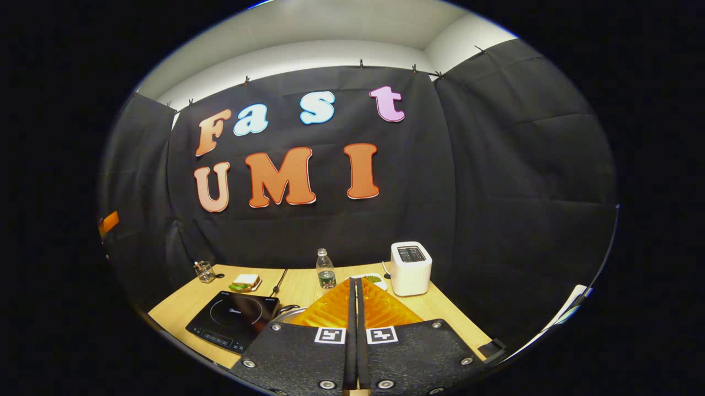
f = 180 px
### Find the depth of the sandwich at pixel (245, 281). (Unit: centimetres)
55.6cm

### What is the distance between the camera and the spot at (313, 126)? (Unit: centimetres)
84.1cm

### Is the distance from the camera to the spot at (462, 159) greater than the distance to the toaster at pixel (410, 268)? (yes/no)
yes

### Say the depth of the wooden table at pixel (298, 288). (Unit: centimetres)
61.5cm

